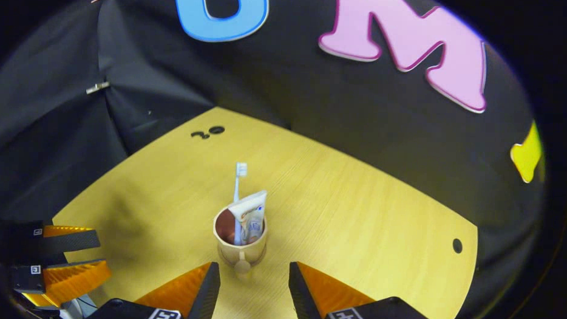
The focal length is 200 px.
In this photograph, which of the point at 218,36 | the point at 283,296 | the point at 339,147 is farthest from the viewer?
the point at 339,147

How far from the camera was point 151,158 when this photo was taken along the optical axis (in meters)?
0.48

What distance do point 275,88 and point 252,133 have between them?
183 millimetres

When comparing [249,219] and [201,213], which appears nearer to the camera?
[249,219]

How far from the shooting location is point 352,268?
11.67 inches

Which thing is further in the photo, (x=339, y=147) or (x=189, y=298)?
(x=339, y=147)

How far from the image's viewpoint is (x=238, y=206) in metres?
0.20

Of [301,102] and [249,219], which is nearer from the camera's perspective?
[249,219]

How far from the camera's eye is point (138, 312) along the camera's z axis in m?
0.04

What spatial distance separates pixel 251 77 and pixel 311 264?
0.54m

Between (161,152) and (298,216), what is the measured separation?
0.44m

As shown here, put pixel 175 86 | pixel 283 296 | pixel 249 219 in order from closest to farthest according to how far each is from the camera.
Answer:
pixel 249 219 → pixel 283 296 → pixel 175 86

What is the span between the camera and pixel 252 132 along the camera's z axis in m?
0.62

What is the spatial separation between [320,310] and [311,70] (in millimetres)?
467

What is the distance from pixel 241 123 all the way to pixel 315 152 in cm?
28.1

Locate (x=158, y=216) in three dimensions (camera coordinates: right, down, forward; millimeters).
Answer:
(-262, 132, 334)

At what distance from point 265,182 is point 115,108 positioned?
2.563 ft

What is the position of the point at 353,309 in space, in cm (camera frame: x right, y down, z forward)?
(3.8, 7.7, 6.2)

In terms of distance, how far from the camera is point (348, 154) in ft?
1.80

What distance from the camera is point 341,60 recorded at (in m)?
0.35

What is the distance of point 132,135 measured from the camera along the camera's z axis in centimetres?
72.1

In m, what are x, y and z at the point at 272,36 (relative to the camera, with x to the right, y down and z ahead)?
(-0.010, -0.327, 0.372)

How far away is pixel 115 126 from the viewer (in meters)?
0.66
